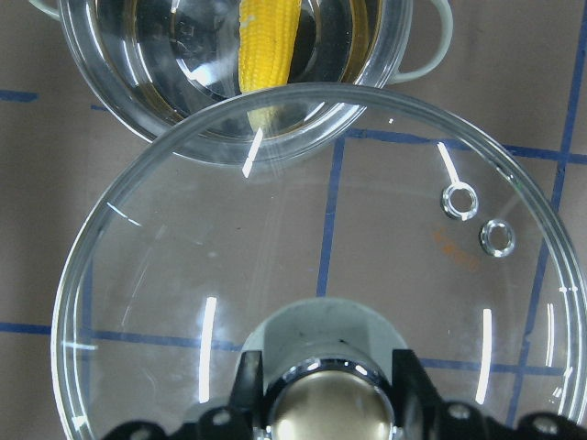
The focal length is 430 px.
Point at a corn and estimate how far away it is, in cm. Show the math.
Pixel: (268, 20)
Edge pixels: (240, 45), (294, 46)
Apparent span = √((294 − 240)² + (46 − 45)²) = 54 px
True span ≈ 4.1 cm
Distance = focal length × true span / apparent span = 430 × 4.1 / 54 = 32.6 cm
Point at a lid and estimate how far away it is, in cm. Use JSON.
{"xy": [398, 211], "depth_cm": 44.2}
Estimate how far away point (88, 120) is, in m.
0.420
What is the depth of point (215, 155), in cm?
30.5
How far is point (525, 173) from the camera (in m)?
0.190
